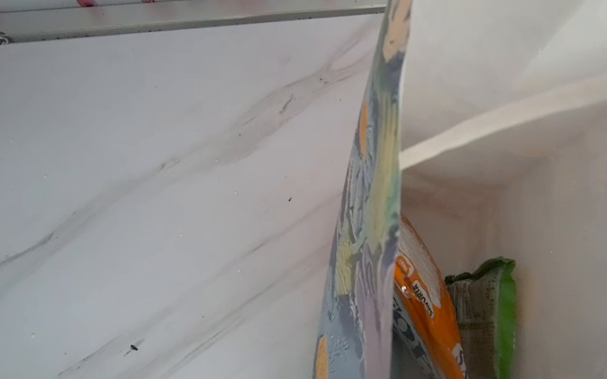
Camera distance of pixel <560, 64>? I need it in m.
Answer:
0.135 m
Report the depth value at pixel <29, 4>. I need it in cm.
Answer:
44.1 cm
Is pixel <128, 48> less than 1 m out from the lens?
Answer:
yes
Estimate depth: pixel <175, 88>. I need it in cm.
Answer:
39.6 cm
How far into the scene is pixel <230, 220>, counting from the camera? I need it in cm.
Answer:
35.8 cm
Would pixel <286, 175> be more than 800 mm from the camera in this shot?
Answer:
no
